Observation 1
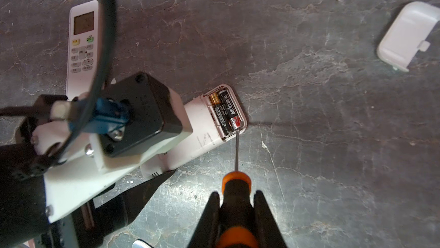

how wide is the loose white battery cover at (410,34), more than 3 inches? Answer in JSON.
{"result": false}

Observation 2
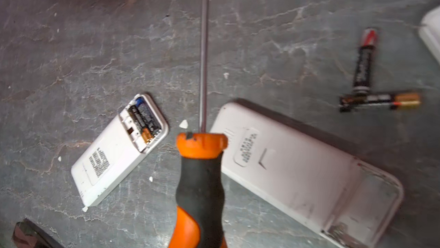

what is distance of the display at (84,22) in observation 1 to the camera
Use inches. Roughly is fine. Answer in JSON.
{"result_in": 10}

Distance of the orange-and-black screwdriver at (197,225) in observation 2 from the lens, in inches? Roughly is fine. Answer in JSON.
{"result_in": 3}

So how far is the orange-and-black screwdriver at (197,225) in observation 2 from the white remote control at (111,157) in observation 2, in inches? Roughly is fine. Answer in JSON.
{"result_in": 7}

